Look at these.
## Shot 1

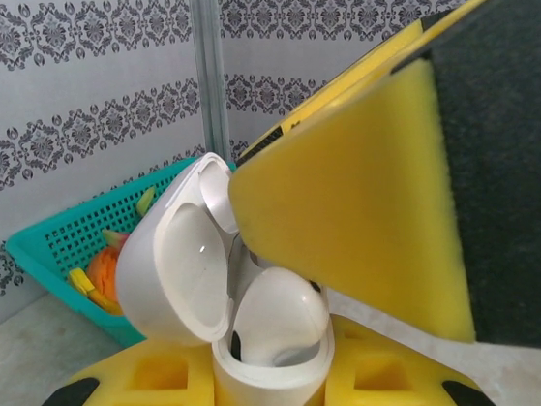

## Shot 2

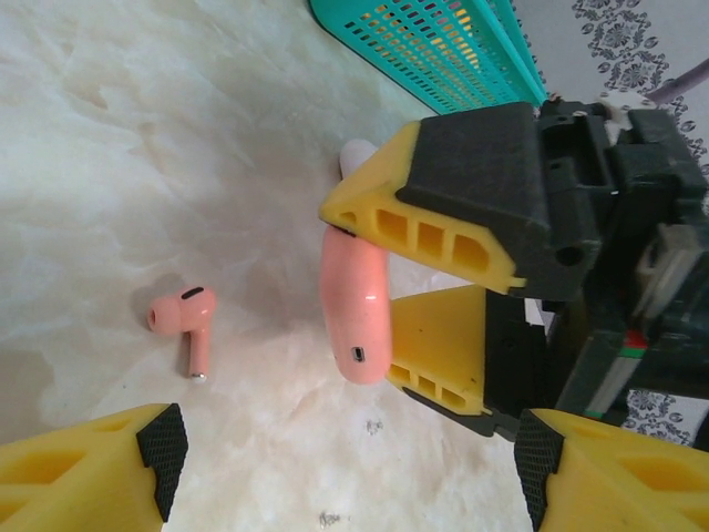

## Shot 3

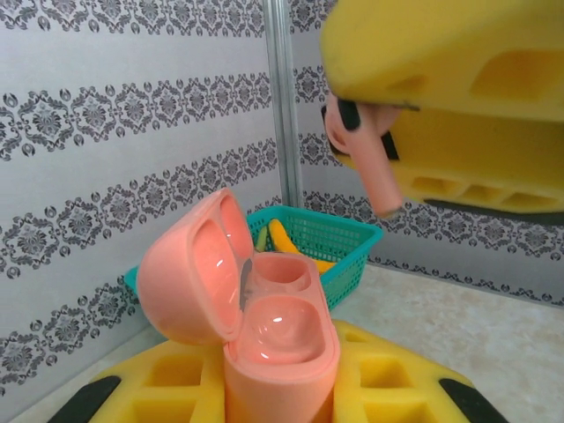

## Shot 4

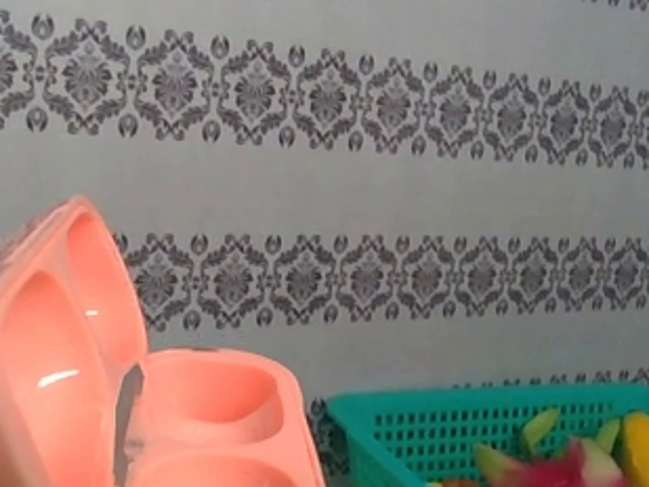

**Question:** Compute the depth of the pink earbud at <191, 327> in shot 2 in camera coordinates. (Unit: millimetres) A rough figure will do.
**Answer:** Approximately 146 mm.

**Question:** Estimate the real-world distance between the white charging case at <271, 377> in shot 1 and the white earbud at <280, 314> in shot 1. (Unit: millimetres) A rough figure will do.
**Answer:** Approximately 10 mm.

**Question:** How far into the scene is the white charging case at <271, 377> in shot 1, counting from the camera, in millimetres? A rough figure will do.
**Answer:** Approximately 59 mm.

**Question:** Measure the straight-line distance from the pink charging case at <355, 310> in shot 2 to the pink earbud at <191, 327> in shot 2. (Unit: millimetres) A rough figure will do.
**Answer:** Approximately 58 mm.

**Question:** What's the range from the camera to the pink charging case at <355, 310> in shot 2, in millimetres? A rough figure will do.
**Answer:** Approximately 129 mm.

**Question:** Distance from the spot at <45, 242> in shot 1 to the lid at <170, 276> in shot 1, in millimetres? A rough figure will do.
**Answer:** Approximately 545 mm.

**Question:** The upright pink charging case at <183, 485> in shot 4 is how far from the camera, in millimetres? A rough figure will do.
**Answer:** Approximately 75 mm.

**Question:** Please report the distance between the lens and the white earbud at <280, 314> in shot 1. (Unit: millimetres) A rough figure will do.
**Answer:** Approximately 62 mm.

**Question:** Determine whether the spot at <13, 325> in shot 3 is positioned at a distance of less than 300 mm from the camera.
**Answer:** No.

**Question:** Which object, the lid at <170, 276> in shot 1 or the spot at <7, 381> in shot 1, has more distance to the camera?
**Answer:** The spot at <7, 381> in shot 1.

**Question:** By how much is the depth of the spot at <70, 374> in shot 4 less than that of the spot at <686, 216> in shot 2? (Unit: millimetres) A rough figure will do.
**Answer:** 28 mm.

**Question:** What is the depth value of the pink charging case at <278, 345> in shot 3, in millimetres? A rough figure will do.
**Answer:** Approximately 66 mm.

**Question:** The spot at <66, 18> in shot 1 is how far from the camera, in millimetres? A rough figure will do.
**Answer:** Approximately 490 mm.

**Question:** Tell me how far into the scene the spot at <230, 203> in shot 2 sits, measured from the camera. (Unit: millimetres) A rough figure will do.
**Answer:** Approximately 193 mm.

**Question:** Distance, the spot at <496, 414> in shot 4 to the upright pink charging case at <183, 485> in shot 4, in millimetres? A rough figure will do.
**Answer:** Approximately 694 mm.

